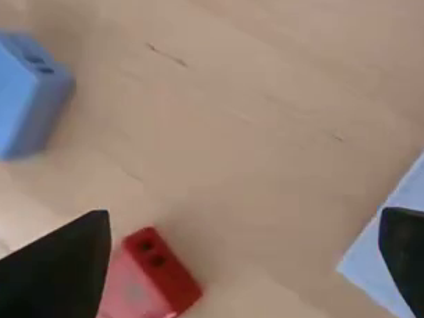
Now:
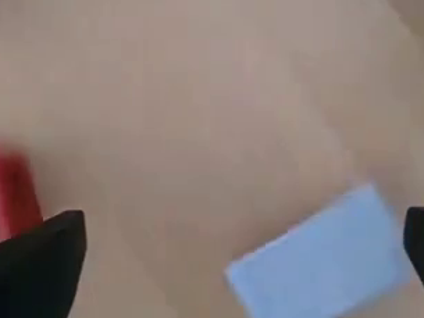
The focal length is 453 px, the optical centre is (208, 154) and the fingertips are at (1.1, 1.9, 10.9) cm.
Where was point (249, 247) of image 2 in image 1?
[353, 239]
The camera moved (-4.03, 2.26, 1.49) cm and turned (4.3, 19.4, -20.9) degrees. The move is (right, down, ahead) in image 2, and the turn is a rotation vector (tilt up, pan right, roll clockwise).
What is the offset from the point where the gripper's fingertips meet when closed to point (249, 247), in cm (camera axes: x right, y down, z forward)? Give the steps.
In image 1: (353, 239)
Lens distortion: small
Corrected for the turn = (353, 239) rotated by (-4.3, -19.4, 20.9) degrees = (155, 289)
Disparity in x = 155 - 249 = -94 px
Pixels from centre = 155 - 208 = -53 px
Depth = (focal length × move right - pixels from centre × move ahead) / disparity = (453 × (-4.03) - (-53) × 1.49) / (-94) = (-1825.59 - (-78.97)) / (-94) = -1746.62 / (-94) = 18.6 cm
Right of the camera = (x - centre x) × depth / focal length = (249 - 208) × 18.6 / 453 = 1.7 cm
Down from the camera = (y - centre y) × depth / focal length = (247 - 154) × 18.6 / 453 = 3.8 cm
Offset = (right, down, depth) - fingertips = (1.7, 3.8, 18.6) - (1.1, 1.9, 10.9) = (0.6, 1.9, 7.7) cm
Between the fingers? no
